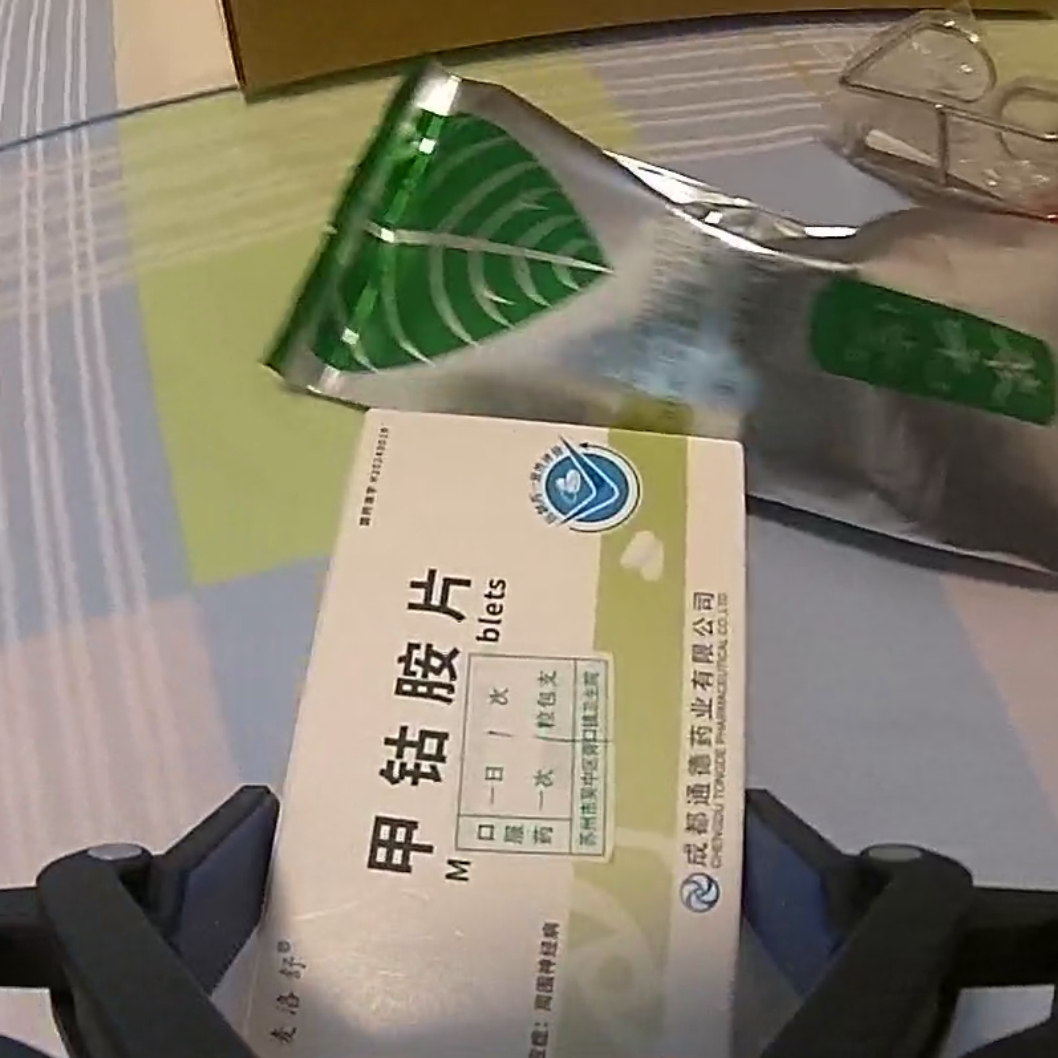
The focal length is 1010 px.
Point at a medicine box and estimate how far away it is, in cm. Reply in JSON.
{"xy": [529, 732], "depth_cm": 15.3}
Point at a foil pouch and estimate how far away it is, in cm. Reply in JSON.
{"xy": [741, 333], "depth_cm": 17.6}
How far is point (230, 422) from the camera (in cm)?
20.5
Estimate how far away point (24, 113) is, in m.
0.25
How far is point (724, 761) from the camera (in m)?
0.15
